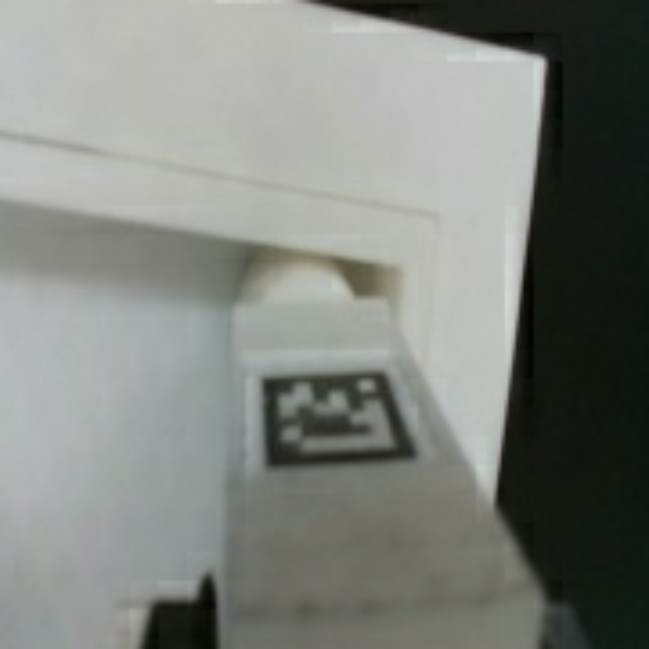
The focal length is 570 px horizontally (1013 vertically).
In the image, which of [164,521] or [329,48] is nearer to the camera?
[329,48]

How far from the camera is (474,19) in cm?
14.7

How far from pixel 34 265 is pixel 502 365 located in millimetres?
112

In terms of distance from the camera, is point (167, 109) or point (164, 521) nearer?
point (167, 109)

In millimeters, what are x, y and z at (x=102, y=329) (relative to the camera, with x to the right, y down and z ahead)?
(-56, 1, 142)

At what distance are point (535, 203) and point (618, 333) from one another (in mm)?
35

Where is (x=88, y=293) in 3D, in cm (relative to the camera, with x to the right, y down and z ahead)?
(-5.9, -0.4, 14.0)

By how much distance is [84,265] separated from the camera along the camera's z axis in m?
0.14

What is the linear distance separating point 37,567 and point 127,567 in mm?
23

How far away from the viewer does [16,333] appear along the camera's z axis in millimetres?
139

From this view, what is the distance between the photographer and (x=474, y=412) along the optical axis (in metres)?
0.13

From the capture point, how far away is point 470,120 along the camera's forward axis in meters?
0.12

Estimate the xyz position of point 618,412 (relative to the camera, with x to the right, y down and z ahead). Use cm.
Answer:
(8.7, 1.5, 17.1)

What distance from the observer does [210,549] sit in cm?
15.6

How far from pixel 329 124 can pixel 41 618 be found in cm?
10.8

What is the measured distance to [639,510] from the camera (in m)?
0.18

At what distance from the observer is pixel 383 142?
4.66 inches

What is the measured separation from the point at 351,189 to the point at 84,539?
0.295ft

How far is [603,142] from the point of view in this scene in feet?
0.52

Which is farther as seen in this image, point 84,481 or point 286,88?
point 84,481

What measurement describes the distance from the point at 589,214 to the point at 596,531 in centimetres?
5.6
